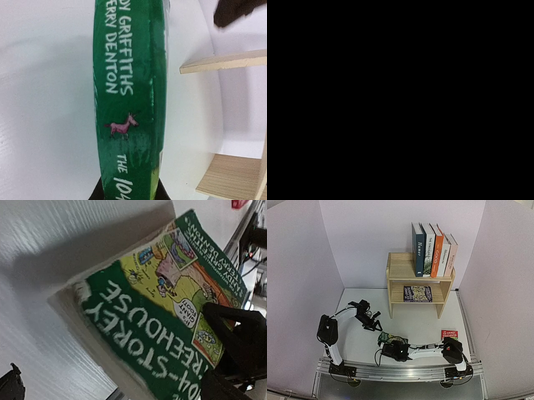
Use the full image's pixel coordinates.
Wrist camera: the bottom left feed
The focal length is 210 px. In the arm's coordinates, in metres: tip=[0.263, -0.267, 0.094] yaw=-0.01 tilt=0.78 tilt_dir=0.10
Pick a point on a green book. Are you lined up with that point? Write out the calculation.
Green book: pixel (157, 311)
Spot straight below the gripper: (29, 313)
Gap right in the picture ≈ 0.071 m
Gap up in the picture ≈ 0.003 m
Picture right, in the arm's axes = (cos(yaw), sin(yaw)) = (cos(-0.01), sin(-0.01)) = (1.000, -0.010)
Picture up, in the arm's axes = (-sin(yaw), cos(yaw)) = (0.010, 1.000)
Move = gap right × picture right + gap up × picture up = 0.071 × (1.000, -0.010) + 0.003 × (0.010, 1.000) = (0.071, 0.002) m
Goal = tip + move = (0.263, -0.267) + (0.071, 0.002) = (0.334, -0.265) m
Length of the move = √(0.071² + 0.002²) = 0.071 m
Lined up (within 0.02 m)? 0.071 ≥ 0.02, so no
